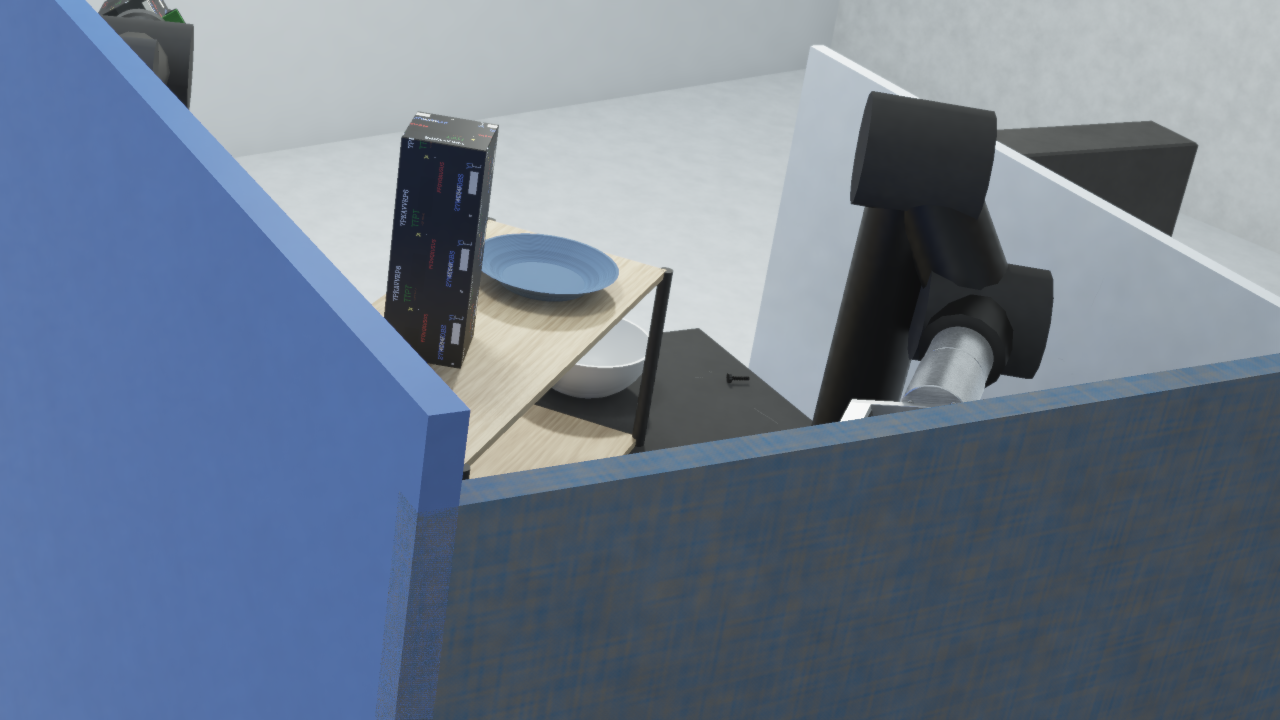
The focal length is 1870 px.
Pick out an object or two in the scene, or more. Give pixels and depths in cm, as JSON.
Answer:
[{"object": "plate", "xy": [547, 266], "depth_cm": 193.4}]

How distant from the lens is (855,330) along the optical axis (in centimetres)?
165.4

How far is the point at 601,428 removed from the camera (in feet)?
6.81

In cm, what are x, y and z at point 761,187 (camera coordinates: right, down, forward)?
(32.6, -46.3, 502.0)

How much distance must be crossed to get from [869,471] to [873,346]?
706 millimetres

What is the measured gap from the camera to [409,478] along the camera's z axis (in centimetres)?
82.1

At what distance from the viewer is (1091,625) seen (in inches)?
44.12

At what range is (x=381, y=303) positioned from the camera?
1.80m

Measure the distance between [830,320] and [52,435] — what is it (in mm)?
1151

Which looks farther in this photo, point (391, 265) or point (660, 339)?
point (660, 339)

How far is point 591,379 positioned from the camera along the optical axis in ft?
6.88

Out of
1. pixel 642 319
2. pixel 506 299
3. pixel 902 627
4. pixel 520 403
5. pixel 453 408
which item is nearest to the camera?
pixel 453 408

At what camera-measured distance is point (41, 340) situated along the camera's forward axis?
1.37m

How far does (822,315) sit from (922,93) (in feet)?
12.28

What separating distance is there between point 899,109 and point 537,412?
0.69 metres

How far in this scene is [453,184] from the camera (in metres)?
1.63

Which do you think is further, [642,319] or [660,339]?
[642,319]

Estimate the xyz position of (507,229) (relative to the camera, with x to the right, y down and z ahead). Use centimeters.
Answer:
(-14.3, -14.1, 201.9)
